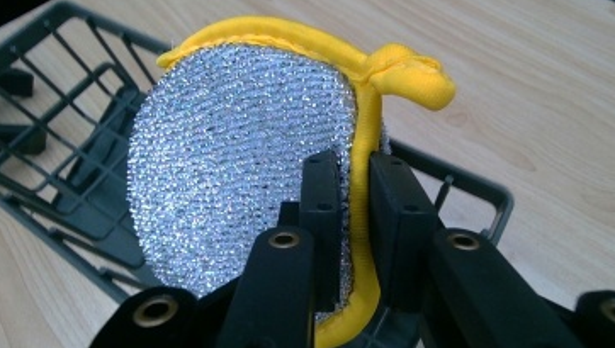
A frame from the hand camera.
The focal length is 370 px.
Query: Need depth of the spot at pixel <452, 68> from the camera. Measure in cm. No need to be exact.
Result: Around 27 centimeters.
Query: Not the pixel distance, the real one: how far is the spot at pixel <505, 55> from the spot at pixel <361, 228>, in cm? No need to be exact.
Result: The distance is about 24 centimeters.
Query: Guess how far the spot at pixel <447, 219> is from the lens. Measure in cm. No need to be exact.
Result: Approximately 22 centimeters.
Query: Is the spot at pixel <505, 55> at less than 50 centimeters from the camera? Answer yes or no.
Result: Yes
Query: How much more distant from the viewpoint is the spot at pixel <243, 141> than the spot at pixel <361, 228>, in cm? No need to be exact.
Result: The spot at pixel <243, 141> is 2 centimeters farther back.
